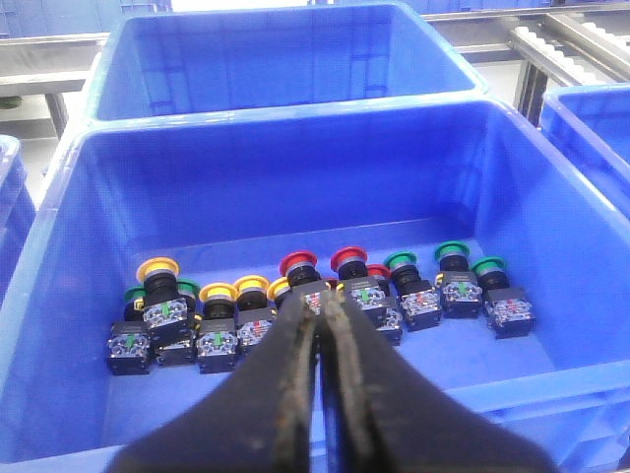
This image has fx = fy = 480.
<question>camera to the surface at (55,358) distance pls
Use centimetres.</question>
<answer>32.5 cm</answer>
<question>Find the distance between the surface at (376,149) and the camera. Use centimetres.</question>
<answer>51.5 cm</answer>
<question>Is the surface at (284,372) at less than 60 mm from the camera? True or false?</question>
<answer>false</answer>
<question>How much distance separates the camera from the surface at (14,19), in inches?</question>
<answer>51.4 in</answer>
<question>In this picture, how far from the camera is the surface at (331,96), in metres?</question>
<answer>0.811 m</answer>
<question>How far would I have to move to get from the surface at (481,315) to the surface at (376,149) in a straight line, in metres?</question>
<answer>0.201 m</answer>
